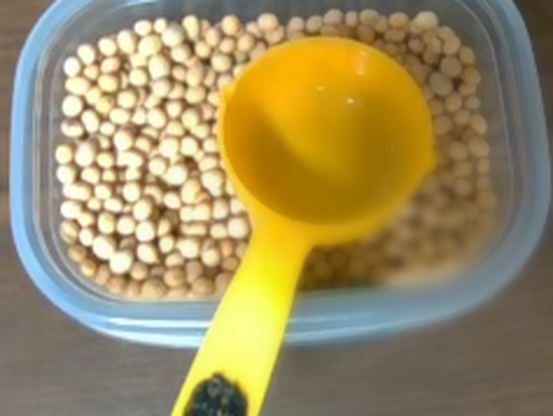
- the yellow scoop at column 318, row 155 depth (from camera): 0.240 meters.
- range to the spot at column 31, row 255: 0.224 meters.
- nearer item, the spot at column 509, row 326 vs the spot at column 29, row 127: The spot at column 29, row 127.
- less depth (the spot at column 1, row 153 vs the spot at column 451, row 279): The spot at column 451, row 279.
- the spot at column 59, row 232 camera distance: 0.231 meters.
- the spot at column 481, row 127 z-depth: 0.241 meters.
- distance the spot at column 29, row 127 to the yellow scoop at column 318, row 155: 0.090 meters.
